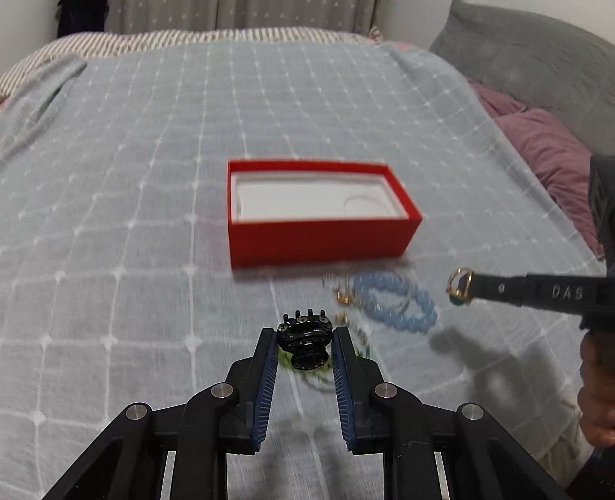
> Could you estimate how far the bedspread at (153, 192) is from the camera? Answer in centimeters.
30.4 centimetres
> What depth does the camera see the spot at pixel (511, 370) at? Answer in centimeters.
20.4 centimetres
> Which of the spot at pixel (177, 272) and the spot at pixel (328, 209) is the camera farther from?
the spot at pixel (328, 209)
> From where the camera sits, does the spot at pixel (483, 427) lie nearer than the spot at pixel (295, 109)?
yes
> Measure the straight-line distance from the bedspread at (153, 192) to the spot at pixel (483, 427). Answer in centimeters.
36.8 centimetres
> Report the depth value at the spot at pixel (349, 248). Answer in centimeters.
26.2 centimetres
> Given 100 centimetres, is the spot at pixel (332, 104) nearer the camera than that?
yes
